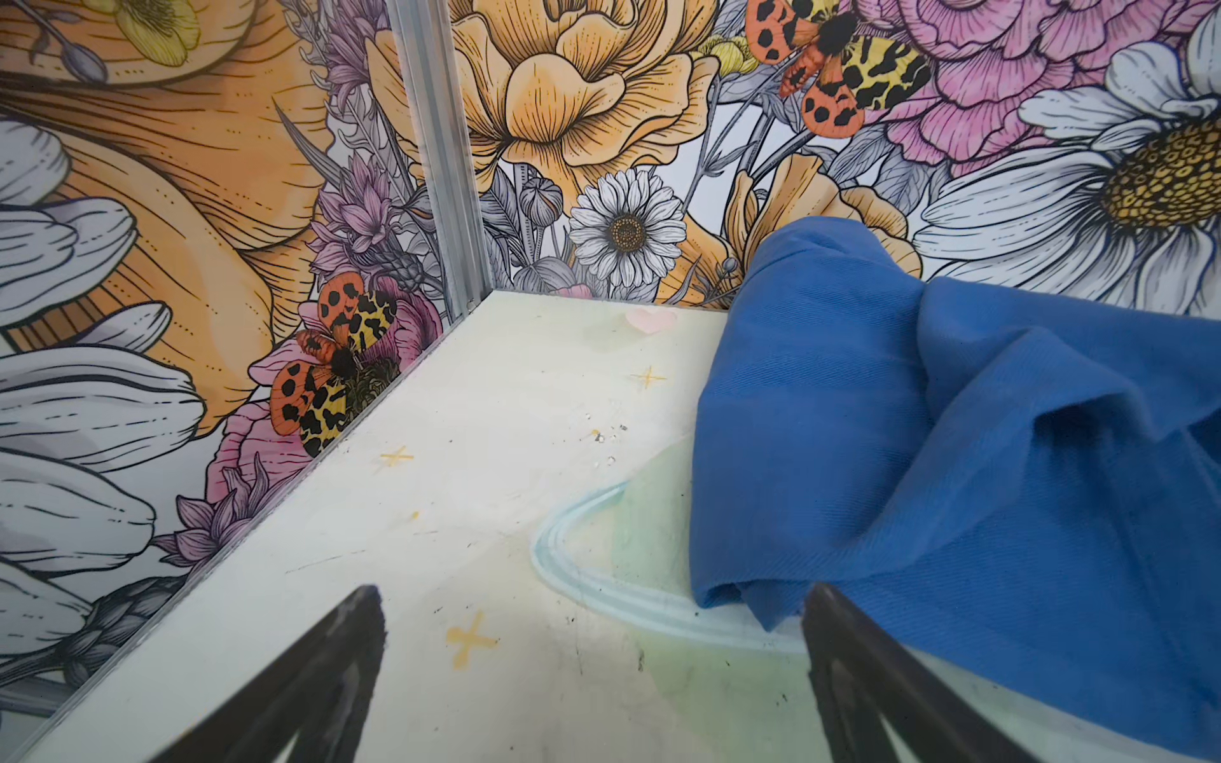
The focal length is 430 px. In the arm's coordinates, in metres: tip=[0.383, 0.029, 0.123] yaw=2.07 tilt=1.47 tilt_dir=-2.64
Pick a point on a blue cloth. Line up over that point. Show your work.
Blue cloth: pixel (960, 446)
Where the gripper would land: below the image
Offset right in the image: about 0.120 m
Offset up in the image: about 0.052 m
Image right, in the arm's axes = (cos(yaw), sin(yaw)) = (cos(2.07), sin(2.07)) = (-0.479, 0.878)
Image up, in the arm's axes = (-sin(yaw), cos(yaw)) = (-0.878, -0.479)
Move = offset right * image right + offset up * image up = 0.120 * (-0.479, 0.878) + 0.052 * (-0.878, -0.479) = (-0.103, 0.080) m
Goal = tip + move = (0.383, 0.029) + (-0.103, 0.080) = (0.280, 0.109) m
Length of the move = sqrt((-0.103)^2 + 0.080^2) = 0.130 m
Lined up before the move (within 0.02 m)? 0.130 >= 0.02, so no
